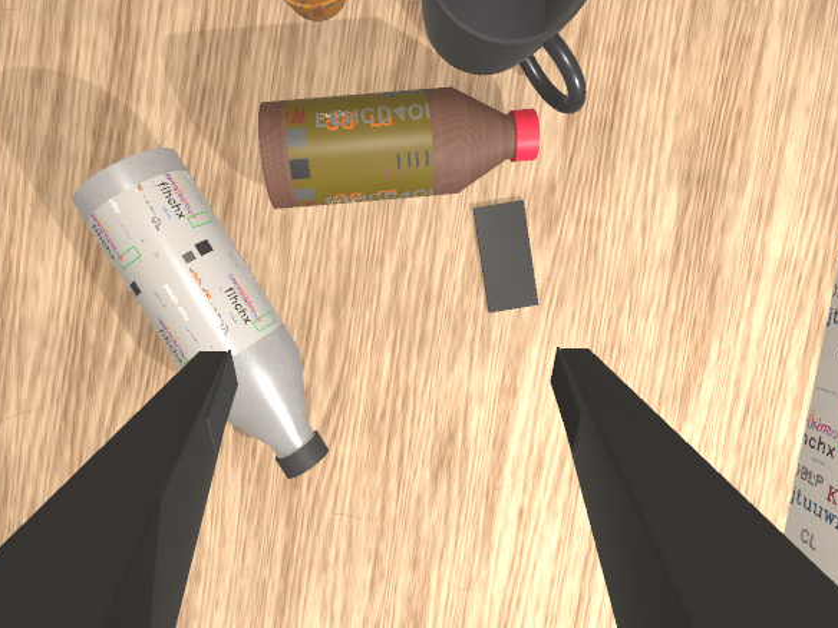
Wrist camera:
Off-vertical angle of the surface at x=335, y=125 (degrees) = 72
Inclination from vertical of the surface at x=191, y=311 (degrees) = 89
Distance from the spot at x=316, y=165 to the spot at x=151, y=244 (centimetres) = 10
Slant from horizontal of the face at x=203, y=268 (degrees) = 32
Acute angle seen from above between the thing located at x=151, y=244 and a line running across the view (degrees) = 59
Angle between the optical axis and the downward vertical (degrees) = 9
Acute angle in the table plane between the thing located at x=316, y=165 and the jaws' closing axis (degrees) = 5
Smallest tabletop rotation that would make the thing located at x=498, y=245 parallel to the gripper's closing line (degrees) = 81
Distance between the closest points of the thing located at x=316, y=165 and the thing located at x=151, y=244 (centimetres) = 3
